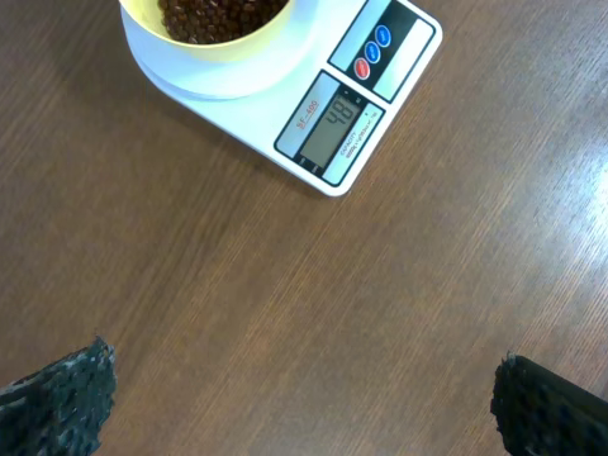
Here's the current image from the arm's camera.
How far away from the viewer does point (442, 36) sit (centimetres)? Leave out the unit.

31.5

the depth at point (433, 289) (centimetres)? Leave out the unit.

30.0

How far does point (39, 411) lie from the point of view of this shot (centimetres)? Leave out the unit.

7.1

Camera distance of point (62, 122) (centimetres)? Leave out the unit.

32.5

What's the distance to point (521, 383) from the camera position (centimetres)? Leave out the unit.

8.8

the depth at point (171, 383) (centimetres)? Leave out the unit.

30.4

